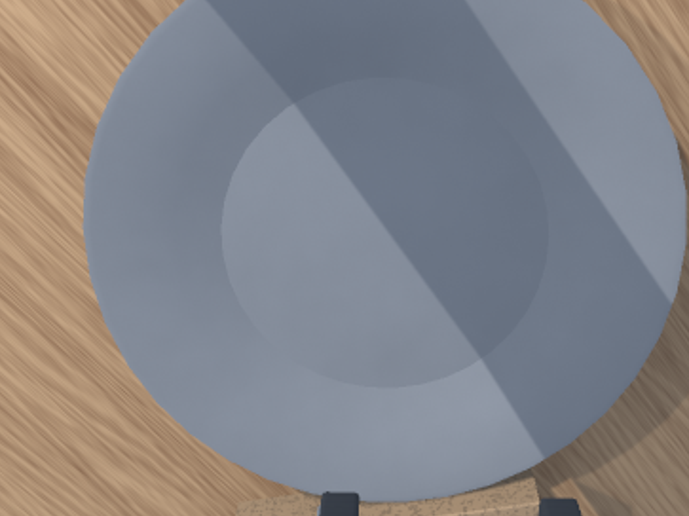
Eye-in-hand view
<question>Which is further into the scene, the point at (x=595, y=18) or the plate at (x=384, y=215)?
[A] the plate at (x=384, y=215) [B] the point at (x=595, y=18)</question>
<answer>[A]</answer>
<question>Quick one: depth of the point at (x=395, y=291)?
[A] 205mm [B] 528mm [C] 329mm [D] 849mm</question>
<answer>[C]</answer>
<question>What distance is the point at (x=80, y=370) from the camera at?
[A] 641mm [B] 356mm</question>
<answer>[B]</answer>
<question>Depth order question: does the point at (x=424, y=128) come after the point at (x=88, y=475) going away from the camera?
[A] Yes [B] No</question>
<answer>[B]</answer>
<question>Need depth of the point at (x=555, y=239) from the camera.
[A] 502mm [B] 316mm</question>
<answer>[B]</answer>
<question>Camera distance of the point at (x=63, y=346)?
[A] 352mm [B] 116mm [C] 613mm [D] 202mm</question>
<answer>[A]</answer>
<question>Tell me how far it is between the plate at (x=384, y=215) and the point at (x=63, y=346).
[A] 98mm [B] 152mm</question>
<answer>[B]</answer>
